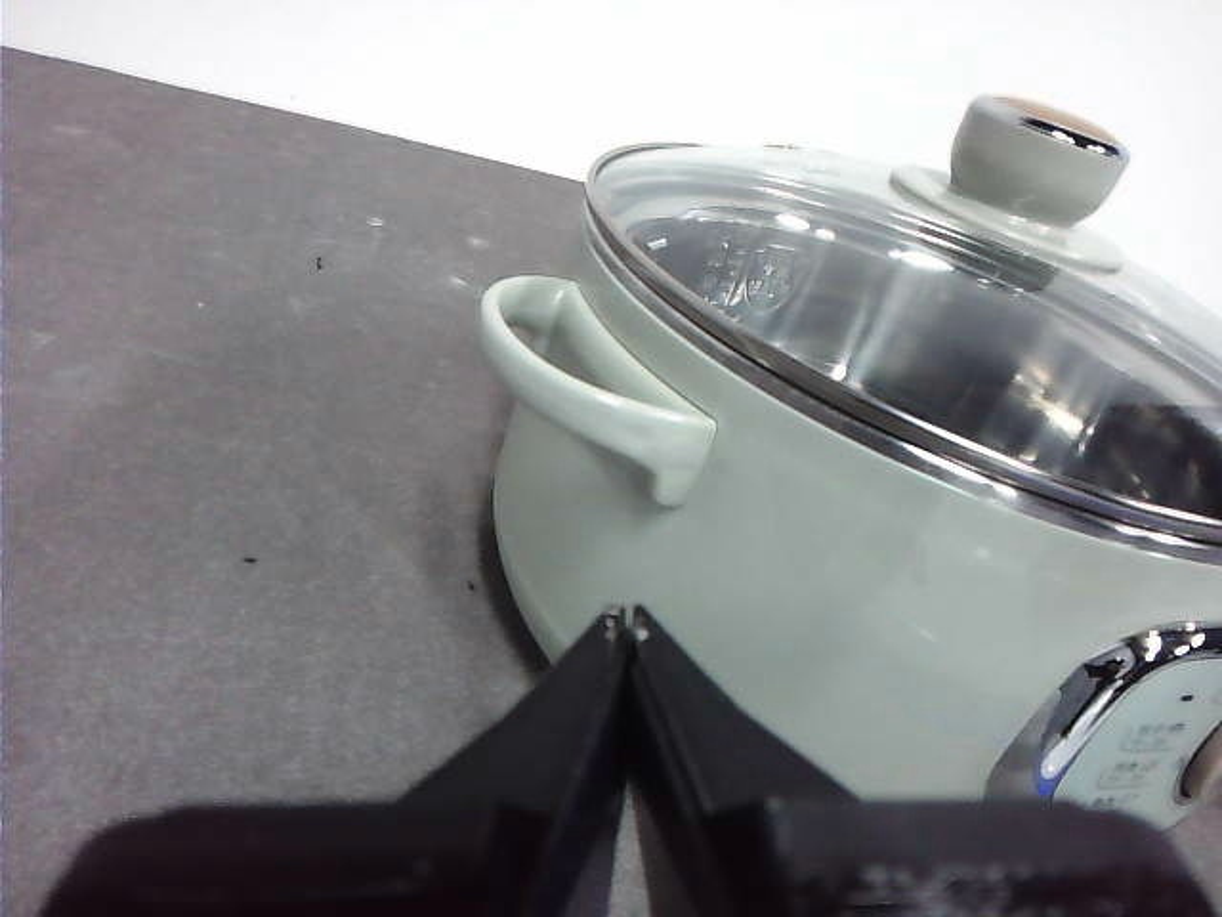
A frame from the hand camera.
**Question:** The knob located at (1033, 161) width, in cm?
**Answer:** 4.3

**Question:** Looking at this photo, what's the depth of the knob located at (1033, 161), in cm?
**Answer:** 23.3

